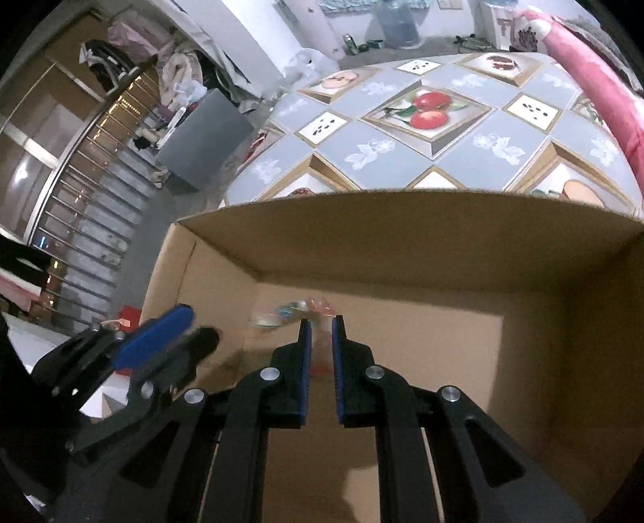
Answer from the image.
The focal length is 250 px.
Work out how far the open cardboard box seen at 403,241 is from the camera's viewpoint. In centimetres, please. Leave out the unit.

12.6

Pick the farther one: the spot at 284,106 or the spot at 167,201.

spot at 167,201

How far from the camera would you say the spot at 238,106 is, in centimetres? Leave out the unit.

157.0

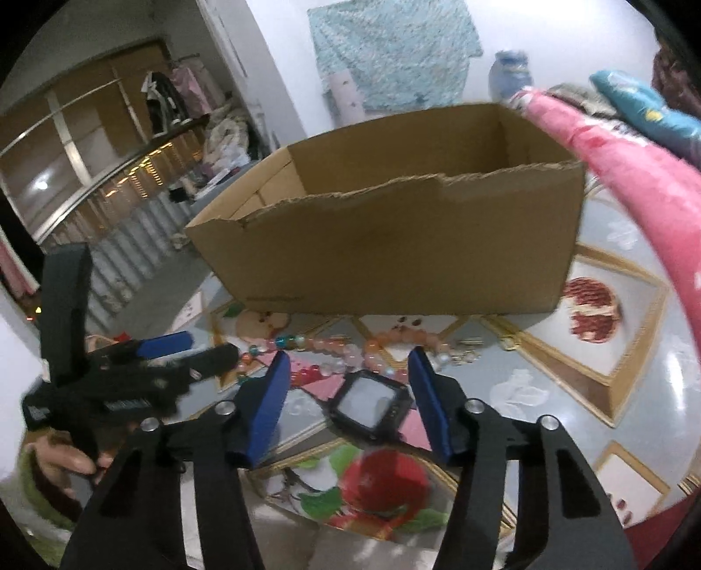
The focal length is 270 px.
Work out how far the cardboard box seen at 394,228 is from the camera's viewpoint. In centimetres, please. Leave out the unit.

15.0

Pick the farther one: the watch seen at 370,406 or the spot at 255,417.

watch seen at 370,406

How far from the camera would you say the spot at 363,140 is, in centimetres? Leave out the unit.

31.7

